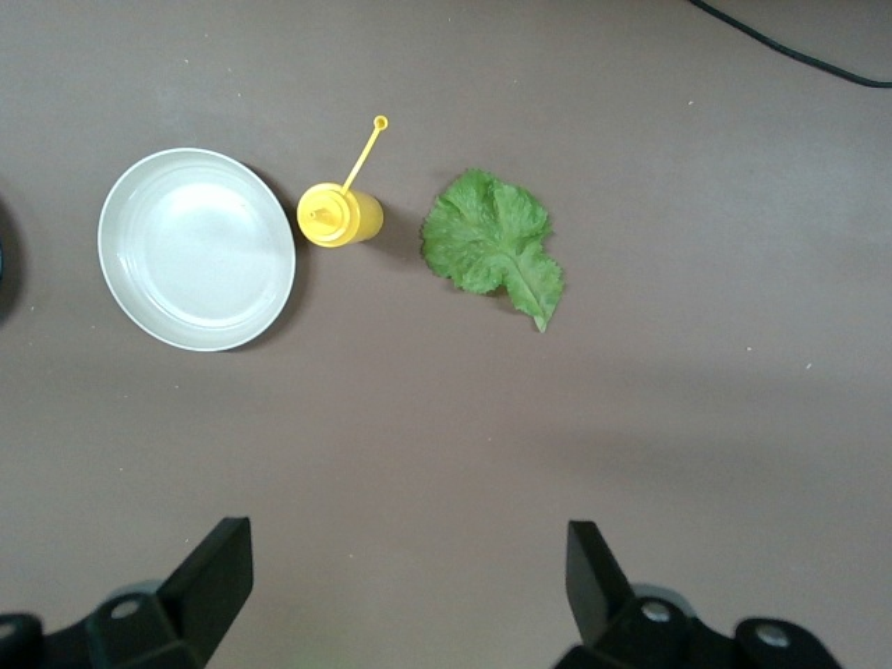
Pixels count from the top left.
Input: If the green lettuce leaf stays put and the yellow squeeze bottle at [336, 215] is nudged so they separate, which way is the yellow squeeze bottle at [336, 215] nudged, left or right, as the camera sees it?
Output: left
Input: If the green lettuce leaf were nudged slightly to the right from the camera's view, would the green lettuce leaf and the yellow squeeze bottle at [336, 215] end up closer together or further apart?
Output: further apart
